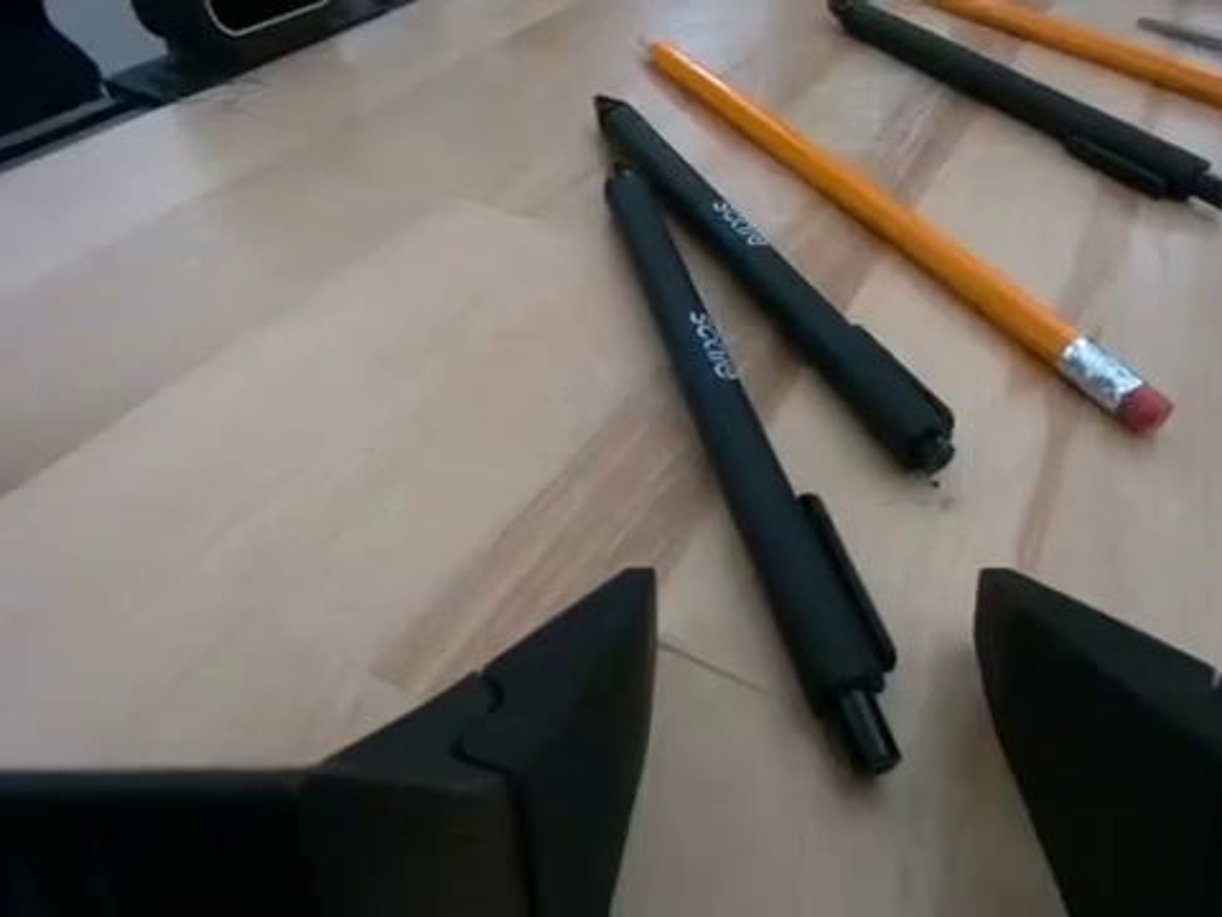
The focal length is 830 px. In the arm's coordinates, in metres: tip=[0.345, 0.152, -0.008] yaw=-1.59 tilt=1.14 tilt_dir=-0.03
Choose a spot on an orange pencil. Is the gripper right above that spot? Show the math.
Orange pencil: at (910, 230)
Spot straight below the gripper: (814, 603)
Error right in the image ≈ 0.026 m
Error up in the image ≈ 0.094 m
Image right, in the arm's axes = (cos(yaw), sin(yaw)) = (cos(-1.59), sin(-1.59)) = (-0.019, -1.000)
Image up, in the arm's axes = (-sin(yaw), cos(yaw)) = (1.000, -0.019)
Move = error right * image right + error up * image up = 0.026 * (-0.019, -1.000) + 0.094 * (1.000, -0.019) = (0.094, -0.028) m
Goal = tip + move = (0.345, 0.152) + (0.094, -0.028) = (0.439, 0.124) m
Distance to move = sqrt(0.094^2 + (-0.028)^2) = 0.098 m
Lined up (within 0.02 m)? 0.098 >= 0.02, so no
